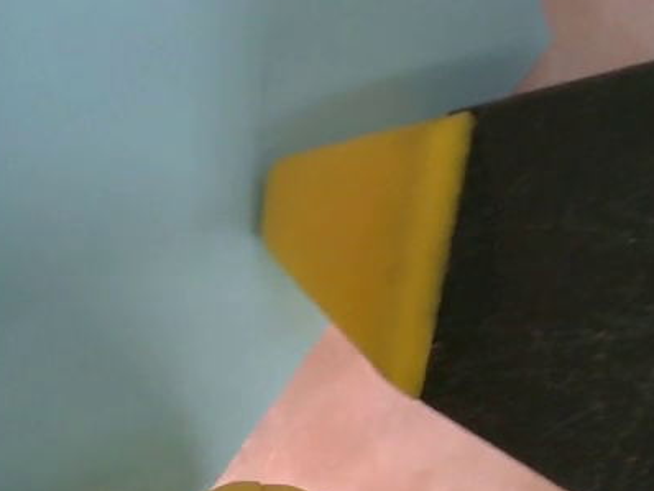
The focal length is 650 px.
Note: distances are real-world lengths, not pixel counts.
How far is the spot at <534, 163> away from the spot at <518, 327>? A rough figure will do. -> about 18 millimetres
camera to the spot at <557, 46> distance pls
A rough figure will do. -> about 153 millimetres
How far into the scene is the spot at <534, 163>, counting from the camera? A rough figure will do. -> about 69 millimetres
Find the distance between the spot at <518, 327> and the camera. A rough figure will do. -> about 72 millimetres
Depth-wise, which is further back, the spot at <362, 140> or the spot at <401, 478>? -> the spot at <401, 478>
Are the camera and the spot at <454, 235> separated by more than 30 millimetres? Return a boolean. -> true
